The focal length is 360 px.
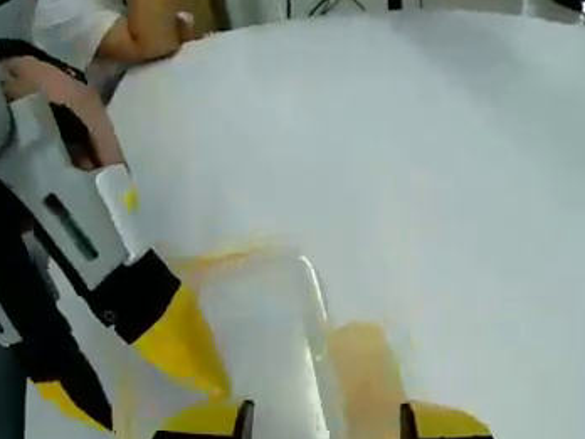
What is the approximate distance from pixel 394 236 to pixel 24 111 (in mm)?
244

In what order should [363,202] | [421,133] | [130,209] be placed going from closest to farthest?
1. [130,209]
2. [363,202]
3. [421,133]

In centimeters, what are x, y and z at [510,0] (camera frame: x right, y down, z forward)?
(221.4, -238.2, 272.3)

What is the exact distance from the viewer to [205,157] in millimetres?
356

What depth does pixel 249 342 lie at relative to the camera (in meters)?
0.229

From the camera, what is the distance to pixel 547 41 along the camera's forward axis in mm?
477

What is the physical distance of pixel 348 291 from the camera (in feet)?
0.791

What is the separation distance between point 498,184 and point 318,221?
6.51 inches

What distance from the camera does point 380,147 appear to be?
1.073 feet

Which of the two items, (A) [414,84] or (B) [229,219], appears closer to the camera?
(B) [229,219]

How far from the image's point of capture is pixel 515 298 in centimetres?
21.4

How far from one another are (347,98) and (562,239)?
26.8 cm

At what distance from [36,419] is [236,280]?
0.726ft

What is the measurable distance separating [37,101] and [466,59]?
506 mm

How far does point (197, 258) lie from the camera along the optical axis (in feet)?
0.916

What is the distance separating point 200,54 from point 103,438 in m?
0.547

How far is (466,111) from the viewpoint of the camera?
34.9 centimetres

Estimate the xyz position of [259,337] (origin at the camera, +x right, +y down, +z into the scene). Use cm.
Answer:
(-2.3, 7.9, 23.0)

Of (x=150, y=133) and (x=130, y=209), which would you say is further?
(x=150, y=133)

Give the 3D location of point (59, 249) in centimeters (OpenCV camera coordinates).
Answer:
(-7.8, 0.8, 10.1)

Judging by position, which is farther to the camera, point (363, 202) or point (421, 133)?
point (421, 133)

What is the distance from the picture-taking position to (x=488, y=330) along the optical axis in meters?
0.204

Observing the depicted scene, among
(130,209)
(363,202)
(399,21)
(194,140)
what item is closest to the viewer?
(130,209)
